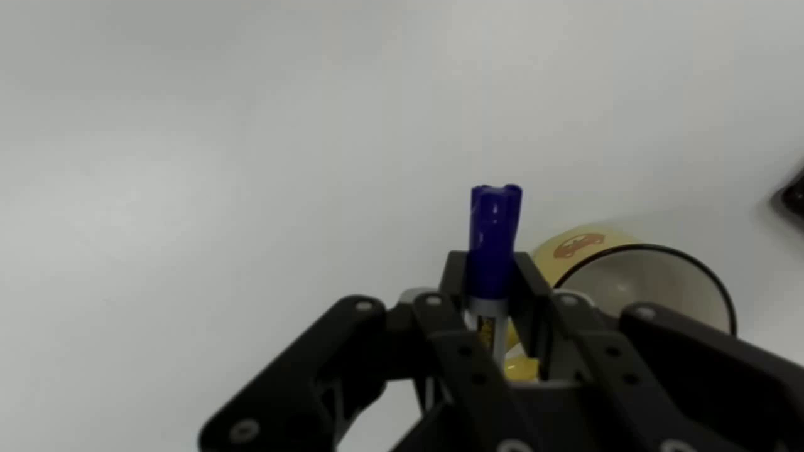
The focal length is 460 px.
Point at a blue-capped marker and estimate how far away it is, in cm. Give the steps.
Location: (495, 201)
Edge pixels: (467, 272), (511, 275)
Span in the image = sqrt((511 - 467)^2 + (275 - 272)^2) = 44 px
Physical span: about 1.5 cm
Distance = focal length * physical span / span in the image = 460 * 1.5 / 44 = 15.7 cm
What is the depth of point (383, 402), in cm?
12.0
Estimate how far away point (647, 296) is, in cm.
29.5
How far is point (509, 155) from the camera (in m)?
0.305
